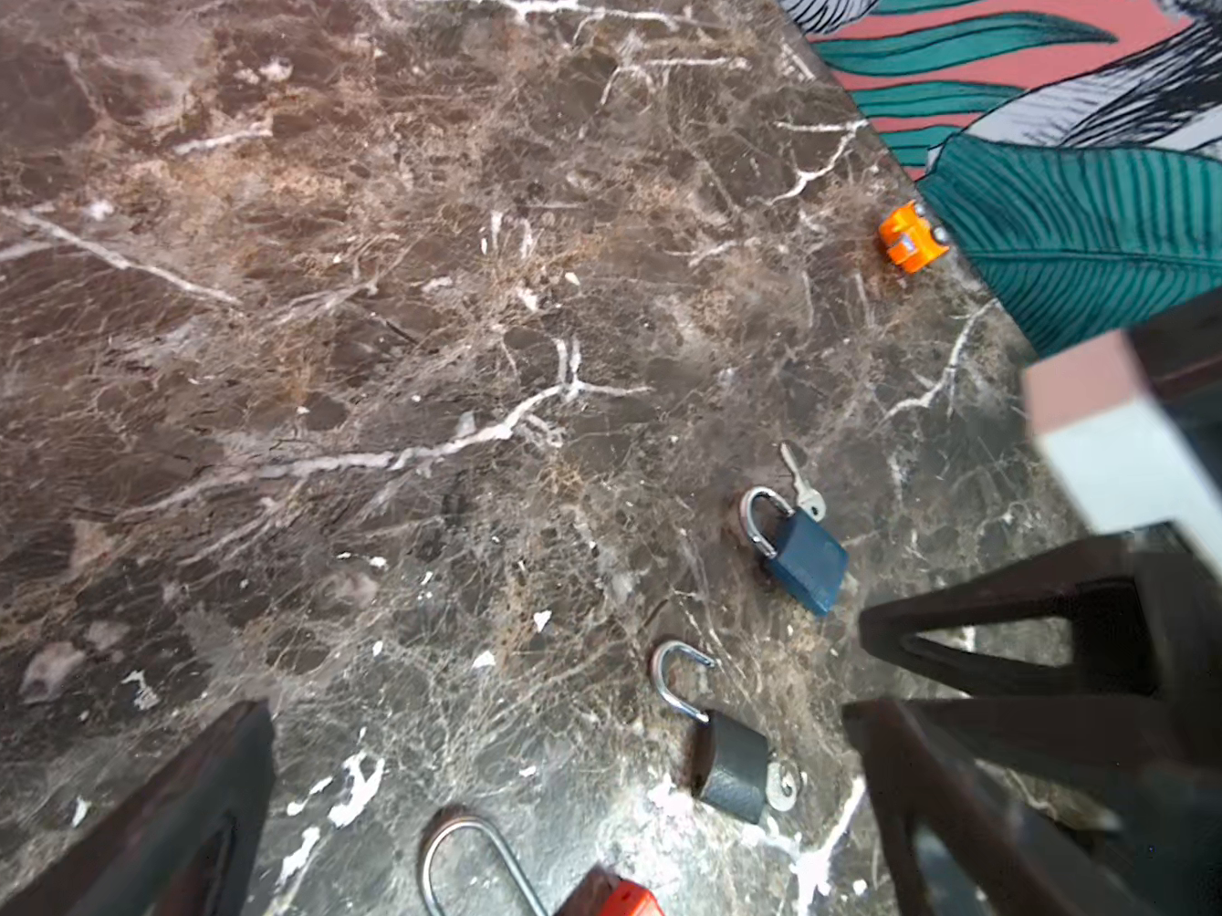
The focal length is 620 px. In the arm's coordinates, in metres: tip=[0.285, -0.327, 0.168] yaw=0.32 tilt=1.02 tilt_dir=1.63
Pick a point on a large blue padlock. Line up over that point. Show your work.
Large blue padlock: pixel (803, 555)
Spot straight below the gripper: (383, 740)
Offset right in the image: about 0.190 m
Offset up in the image: about 0.074 m
Image right, in the arm's axes = (cos(yaw), sin(yaw)) = (cos(0.32), sin(0.32)) = (0.949, 0.315)
Image up, in the arm's axes = (-sin(yaw), cos(yaw)) = (-0.315, 0.949)
Move = offset right * image right + offset up * image up = 0.190 * (0.949, 0.315) + 0.074 * (-0.315, 0.949) = (0.157, 0.130) m
New position = tip + move = (0.285, -0.327) + (0.157, 0.130) = (0.442, -0.197) m
Length of the move = sqrt(0.157^2 + 0.130^2) = 0.204 m
Lined up already (within 0.02 m)? 0.204 >= 0.02, so no
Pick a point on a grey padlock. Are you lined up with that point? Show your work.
Grey padlock: pixel (733, 761)
Spot straight below the gripper: (383, 740)
Offset right in the image: about 0.137 m
Offset up in the image: about -0.007 m
Image right, in the arm's axes = (cos(yaw), sin(yaw)) = (cos(0.32), sin(0.32)) = (0.949, 0.315)
Image up, in the arm's axes = (-sin(yaw), cos(yaw)) = (-0.315, 0.949)
Move = offset right * image right + offset up * image up = 0.137 * (0.949, 0.315) + (-0.007) * (-0.315, 0.949) = (0.132, 0.037) m
New position = tip + move = (0.285, -0.327) + (0.132, 0.037) = (0.417, -0.290) m
Length of the move = sqrt(0.132^2 + 0.037^2) = 0.137 m
Lined up (within 0.02 m)? 0.137 >= 0.02, so no
